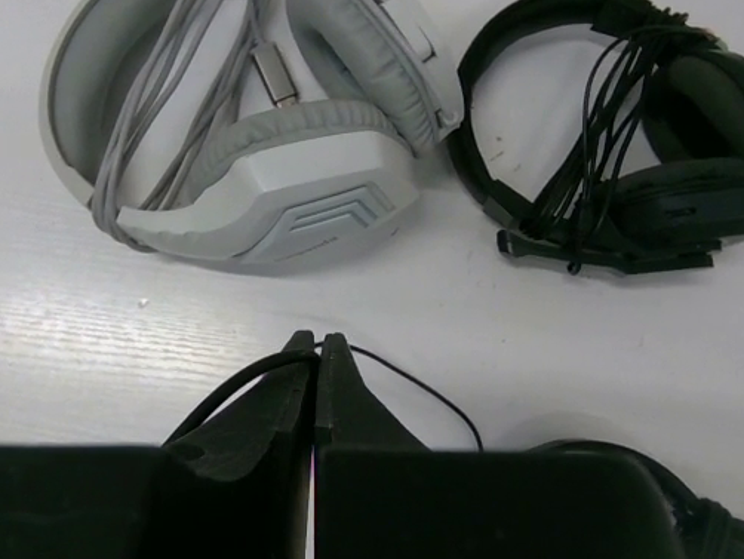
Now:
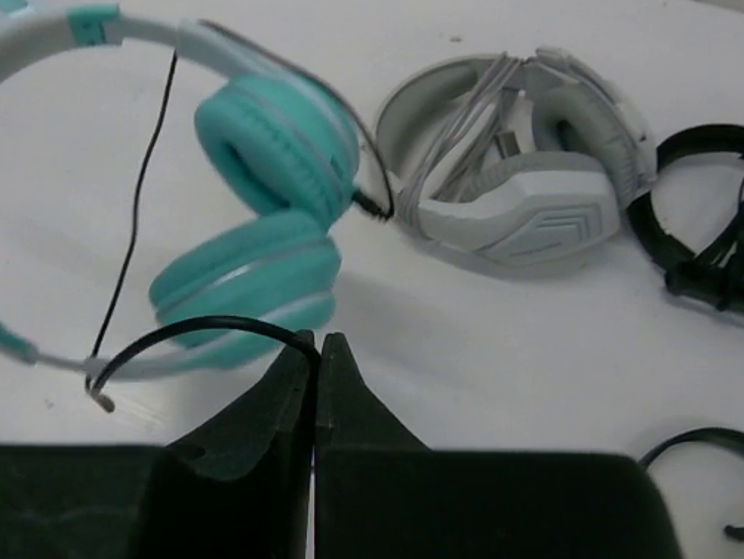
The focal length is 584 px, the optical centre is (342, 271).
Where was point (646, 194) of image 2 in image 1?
[463, 123]
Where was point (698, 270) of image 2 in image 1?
[540, 225]
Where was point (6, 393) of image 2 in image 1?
out of view
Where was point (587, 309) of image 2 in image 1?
[404, 295]
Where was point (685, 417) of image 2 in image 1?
[537, 419]
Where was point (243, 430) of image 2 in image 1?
on the gripper
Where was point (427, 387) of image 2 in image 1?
hidden
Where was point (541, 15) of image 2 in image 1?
out of view
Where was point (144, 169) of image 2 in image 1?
out of view
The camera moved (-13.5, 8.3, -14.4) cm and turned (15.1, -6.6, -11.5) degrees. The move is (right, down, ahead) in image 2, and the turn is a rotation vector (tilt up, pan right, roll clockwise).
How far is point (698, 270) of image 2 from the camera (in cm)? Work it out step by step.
In image 1: (540, 225)
Lens distortion: small
Without the rotation = (540, 225) rotated by (-15.1, 6.6, 11.5) degrees = (614, 432)
Parallax in y = 432 − 270 = 162 px
Pixels from centre = 432 − 271 = 161 px
Depth = (focal length × move down − pixels from centre × move ahead) ÷ parallax = (584 × 8.3 − 161 × (-14.4)) ÷ 162 = (4847.2 − (-2318.4)) ÷ 162 = 7165.6 ÷ 162 = 44.2 cm
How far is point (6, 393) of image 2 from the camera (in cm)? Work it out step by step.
In image 1: out of view, so can't triangulate
Depth ≈ 43.9 cm
